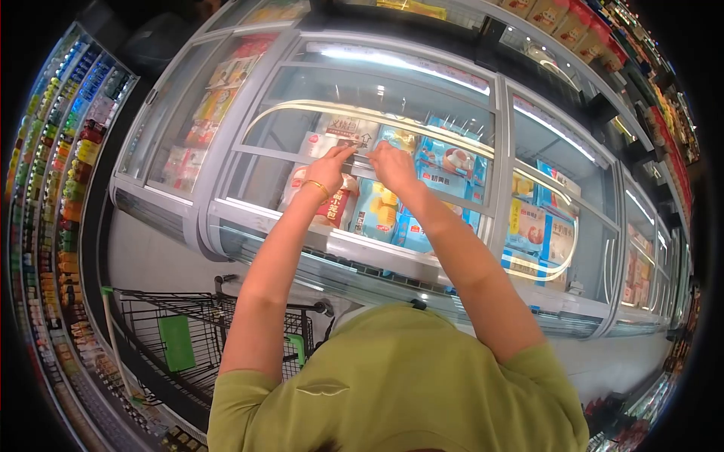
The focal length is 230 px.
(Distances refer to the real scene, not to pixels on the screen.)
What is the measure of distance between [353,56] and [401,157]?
0.503 m

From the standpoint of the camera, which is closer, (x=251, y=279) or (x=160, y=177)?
(x=251, y=279)

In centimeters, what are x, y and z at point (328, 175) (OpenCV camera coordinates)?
(-5.7, -10.2, 41.4)

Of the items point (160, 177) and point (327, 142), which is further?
point (160, 177)

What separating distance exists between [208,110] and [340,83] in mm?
838

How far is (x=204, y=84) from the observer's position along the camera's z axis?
1029 millimetres

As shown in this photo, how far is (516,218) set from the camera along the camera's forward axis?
0.794 meters

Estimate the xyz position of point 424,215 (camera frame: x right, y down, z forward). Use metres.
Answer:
(0.101, -0.024, 0.348)

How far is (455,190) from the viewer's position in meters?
0.799

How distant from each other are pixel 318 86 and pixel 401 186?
731 mm

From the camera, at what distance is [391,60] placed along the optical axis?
0.594 metres

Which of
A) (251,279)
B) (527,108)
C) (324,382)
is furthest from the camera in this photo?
(527,108)

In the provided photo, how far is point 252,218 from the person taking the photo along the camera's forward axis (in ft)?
1.659

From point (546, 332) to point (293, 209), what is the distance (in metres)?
0.940

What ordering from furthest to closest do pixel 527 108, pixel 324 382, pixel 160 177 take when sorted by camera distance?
pixel 160 177
pixel 527 108
pixel 324 382

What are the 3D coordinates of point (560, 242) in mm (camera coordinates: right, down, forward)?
(937, 56, 768)

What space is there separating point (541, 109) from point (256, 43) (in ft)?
5.819

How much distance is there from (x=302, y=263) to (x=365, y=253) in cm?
23.8

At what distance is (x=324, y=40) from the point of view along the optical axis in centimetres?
59.4

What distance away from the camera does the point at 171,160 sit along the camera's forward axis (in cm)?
94.7

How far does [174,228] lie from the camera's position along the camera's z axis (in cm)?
58.1

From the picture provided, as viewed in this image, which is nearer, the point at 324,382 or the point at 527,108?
the point at 324,382

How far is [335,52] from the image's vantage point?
1.988 ft
